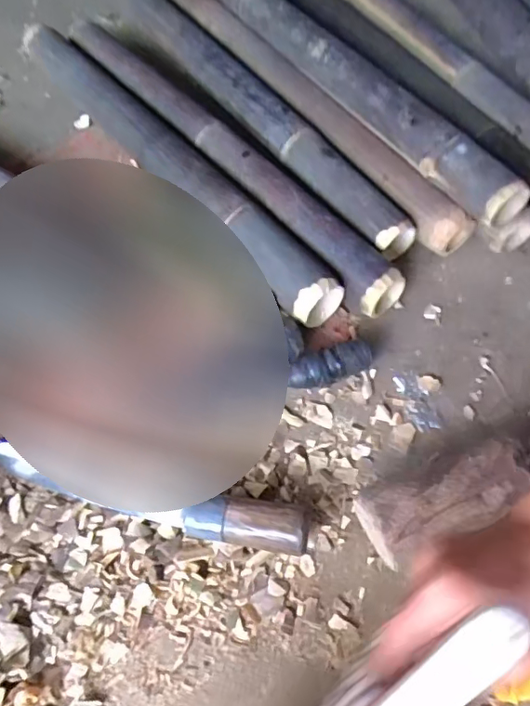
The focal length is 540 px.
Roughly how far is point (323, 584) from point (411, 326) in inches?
11.08

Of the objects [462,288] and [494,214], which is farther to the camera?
[462,288]

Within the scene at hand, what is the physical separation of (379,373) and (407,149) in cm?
26.3

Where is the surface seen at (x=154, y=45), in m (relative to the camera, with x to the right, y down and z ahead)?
(-0.172, -0.482, 0.836)

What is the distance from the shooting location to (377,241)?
1.937 feet

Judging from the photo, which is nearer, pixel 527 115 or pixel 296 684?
pixel 296 684

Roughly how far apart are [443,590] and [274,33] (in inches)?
29.32

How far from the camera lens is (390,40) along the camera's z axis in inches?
30.58

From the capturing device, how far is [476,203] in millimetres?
541

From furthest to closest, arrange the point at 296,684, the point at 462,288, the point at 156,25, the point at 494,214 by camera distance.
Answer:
the point at 156,25, the point at 462,288, the point at 494,214, the point at 296,684

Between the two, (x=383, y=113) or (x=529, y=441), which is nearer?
(x=529, y=441)

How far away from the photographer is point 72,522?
19.48 inches

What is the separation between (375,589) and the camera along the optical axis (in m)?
0.47

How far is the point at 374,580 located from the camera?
47.6 centimetres

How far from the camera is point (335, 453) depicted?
1.717ft

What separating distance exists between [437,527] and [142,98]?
0.65 m

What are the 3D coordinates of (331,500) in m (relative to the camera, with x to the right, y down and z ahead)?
(0.063, 0.139, 0.506)

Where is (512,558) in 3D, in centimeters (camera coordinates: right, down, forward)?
(13.0, 10.8, 28.0)

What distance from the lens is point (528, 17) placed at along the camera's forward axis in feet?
2.29

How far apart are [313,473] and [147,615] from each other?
0.637ft

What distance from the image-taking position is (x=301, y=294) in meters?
0.55

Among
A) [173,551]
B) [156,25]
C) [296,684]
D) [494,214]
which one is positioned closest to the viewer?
[296,684]

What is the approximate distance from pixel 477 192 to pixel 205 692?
52.1 cm
